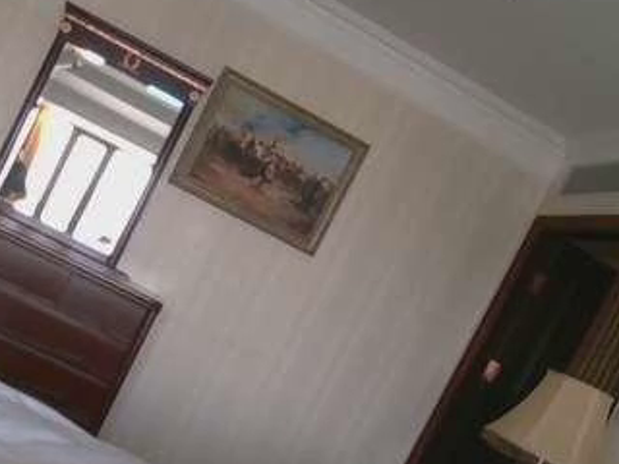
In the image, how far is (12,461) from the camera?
1.199 meters

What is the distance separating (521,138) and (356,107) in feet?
2.719

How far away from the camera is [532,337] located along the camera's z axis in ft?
12.143

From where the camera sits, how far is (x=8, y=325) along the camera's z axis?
2.855 metres

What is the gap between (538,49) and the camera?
10.597ft

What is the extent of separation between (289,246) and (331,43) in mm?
941

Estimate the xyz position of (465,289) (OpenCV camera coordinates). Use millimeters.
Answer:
(744, 285, 3839)

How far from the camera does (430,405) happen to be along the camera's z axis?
380.3cm

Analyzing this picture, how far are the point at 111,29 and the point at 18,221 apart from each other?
0.916 metres

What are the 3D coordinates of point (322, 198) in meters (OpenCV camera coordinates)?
(0.050, -0.152, 3.636)

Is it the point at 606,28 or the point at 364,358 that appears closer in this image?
the point at 606,28

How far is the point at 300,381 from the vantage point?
11.898 feet

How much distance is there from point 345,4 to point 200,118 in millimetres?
821

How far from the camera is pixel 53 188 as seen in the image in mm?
3274

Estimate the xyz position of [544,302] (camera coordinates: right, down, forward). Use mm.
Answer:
(1086, 340, 3741)

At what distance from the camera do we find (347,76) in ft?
12.010

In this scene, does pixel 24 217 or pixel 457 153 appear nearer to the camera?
pixel 24 217

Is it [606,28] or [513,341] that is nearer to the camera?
[606,28]

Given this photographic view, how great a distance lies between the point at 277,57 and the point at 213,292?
110.7cm

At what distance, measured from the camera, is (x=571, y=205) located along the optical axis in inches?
144.99

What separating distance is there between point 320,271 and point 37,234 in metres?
1.311
